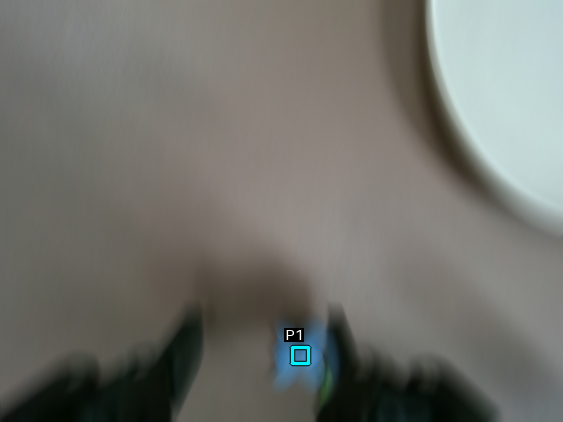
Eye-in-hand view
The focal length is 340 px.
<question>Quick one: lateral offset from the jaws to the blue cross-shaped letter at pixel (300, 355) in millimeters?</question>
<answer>18 mm right.</answer>
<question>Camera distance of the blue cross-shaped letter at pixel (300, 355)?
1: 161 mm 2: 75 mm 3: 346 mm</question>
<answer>1: 161 mm</answer>
